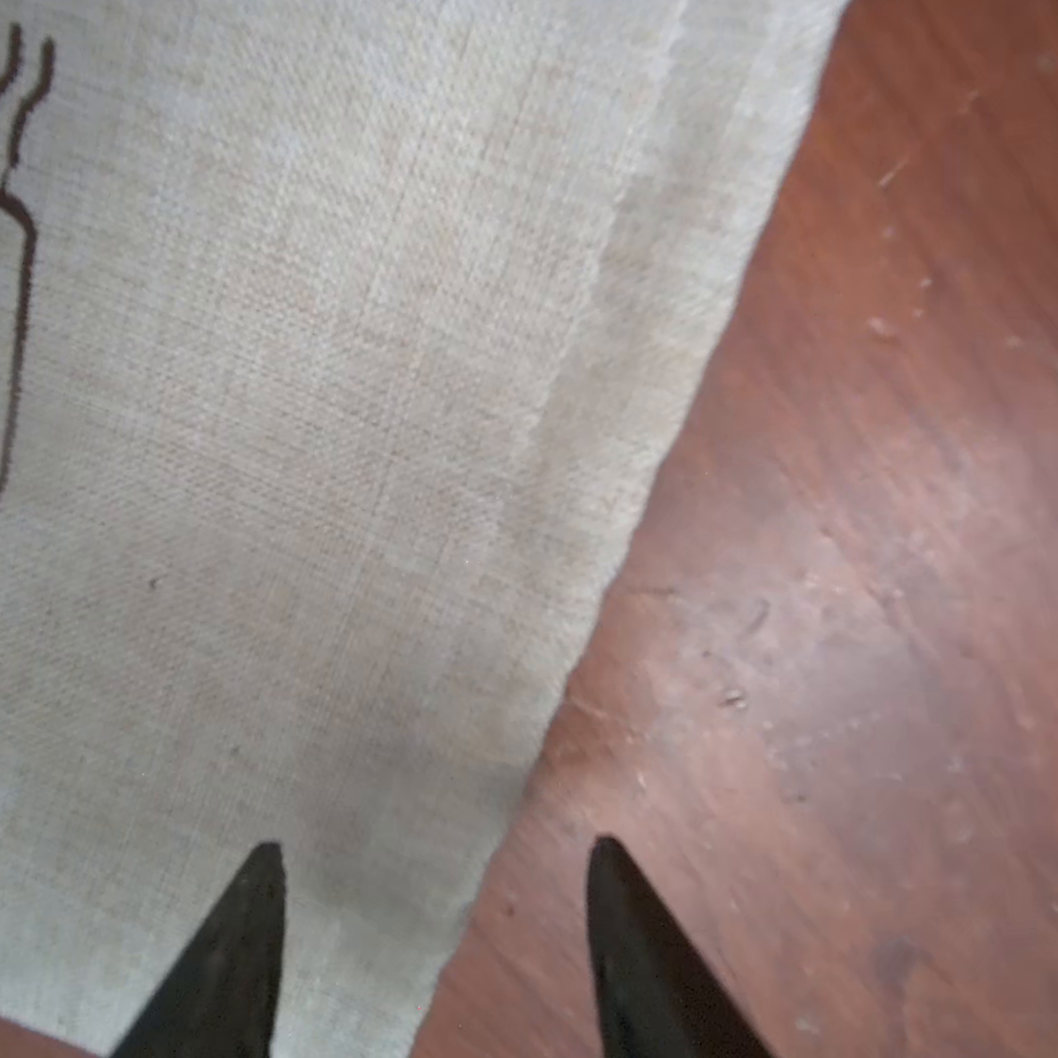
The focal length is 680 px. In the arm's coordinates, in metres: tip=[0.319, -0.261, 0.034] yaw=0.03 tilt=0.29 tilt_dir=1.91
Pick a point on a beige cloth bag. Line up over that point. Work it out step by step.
Beige cloth bag: pixel (224, 379)
Going straight down, the gripper lands at: (455, 773)
Offset right in the picture ~ -0.035 m
Offset up in the picture ~ 0.061 m
Picture right, in the arm's axes = (cos(yaw), sin(yaw)) = (cos(0.03), sin(0.03)) = (1.000, 0.030)
Picture up, in the arm's axes = (-sin(yaw), cos(yaw)) = (-0.030, 1.000)
Move = offset right * picture right + offset up * picture up = -0.035 * (1.000, 0.030) + 0.061 * (-0.030, 1.000) = (-0.037, 0.060) m
New position = tip + move = (0.319, -0.261) + (-0.037, 0.060) = (0.282, -0.201) m
Length of the move = sqrt((-0.037)**2 + 0.060**2) = 0.070 m
Already lined up (within 0.02 m)? 0.070 >= 0.02, so no
